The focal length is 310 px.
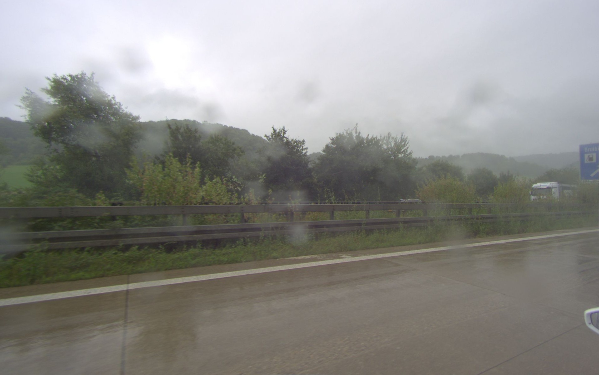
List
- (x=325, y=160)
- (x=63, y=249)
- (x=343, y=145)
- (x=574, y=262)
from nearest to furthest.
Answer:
(x=63, y=249) → (x=574, y=262) → (x=343, y=145) → (x=325, y=160)

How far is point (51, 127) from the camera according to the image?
85.8 feet

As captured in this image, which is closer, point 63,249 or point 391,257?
point 63,249

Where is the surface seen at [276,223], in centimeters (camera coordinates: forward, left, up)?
(747, 60, -80)

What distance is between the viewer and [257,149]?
33933 millimetres

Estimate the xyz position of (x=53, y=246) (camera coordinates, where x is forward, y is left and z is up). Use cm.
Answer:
(530, 428, -94)

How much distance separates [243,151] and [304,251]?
26.5 m

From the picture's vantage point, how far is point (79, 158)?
2979 centimetres

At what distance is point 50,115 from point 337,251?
1088 inches

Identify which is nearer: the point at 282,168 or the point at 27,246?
the point at 27,246

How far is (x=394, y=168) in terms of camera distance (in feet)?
140

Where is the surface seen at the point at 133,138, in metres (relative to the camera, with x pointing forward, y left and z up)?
(27.51, 15.04, 4.43)

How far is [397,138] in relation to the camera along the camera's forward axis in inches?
1821

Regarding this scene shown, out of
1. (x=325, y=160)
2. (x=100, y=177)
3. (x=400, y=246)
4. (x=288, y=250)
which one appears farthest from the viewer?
(x=325, y=160)

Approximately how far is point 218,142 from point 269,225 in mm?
26028

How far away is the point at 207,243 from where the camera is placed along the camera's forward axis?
712 cm

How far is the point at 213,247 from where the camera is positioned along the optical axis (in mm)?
6957

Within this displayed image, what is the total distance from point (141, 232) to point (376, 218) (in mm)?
6197

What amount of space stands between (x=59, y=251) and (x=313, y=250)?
5.04 meters

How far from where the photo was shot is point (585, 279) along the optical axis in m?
21.6

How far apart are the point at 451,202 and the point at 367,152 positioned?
26852 millimetres

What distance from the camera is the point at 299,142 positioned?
3464cm
